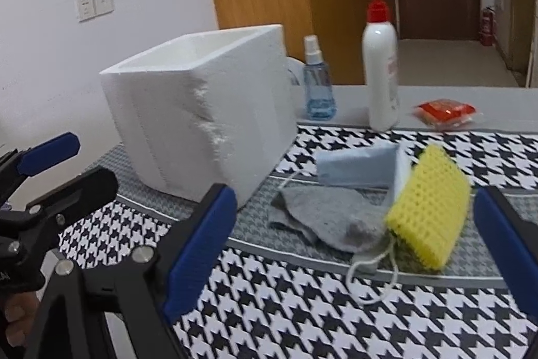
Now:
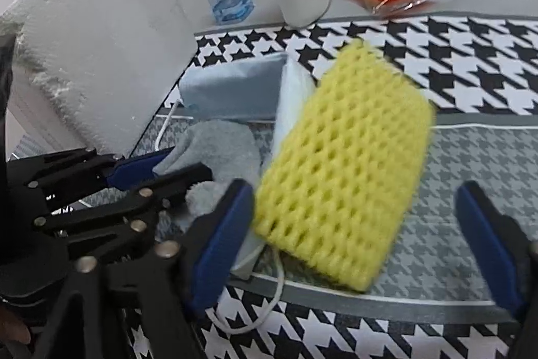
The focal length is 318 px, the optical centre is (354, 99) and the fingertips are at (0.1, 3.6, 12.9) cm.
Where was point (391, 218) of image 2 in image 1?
[451, 237]
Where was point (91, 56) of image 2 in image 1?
[242, 120]
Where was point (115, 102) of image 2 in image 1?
[248, 160]
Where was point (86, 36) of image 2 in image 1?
[242, 105]
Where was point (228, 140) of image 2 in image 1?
[350, 196]
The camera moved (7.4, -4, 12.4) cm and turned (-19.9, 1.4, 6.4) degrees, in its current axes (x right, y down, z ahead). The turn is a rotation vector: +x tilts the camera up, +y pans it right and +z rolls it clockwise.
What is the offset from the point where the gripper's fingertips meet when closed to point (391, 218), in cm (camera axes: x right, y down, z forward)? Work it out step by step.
Same point in image 1: (451, 237)
Lens distortion: too large to triangulate
Estimated depth ≈ 14.1 cm
Right of the camera ≈ 1.7 cm
Down from the camera ≈ 5.6 cm
From the fingertips = (right, down, depth) − fingertips = (1.7, 5.6, 14.1) − (0.1, 3.6, 12.9) = (1.6, 2.0, 1.2) cm
Between the fingers? no
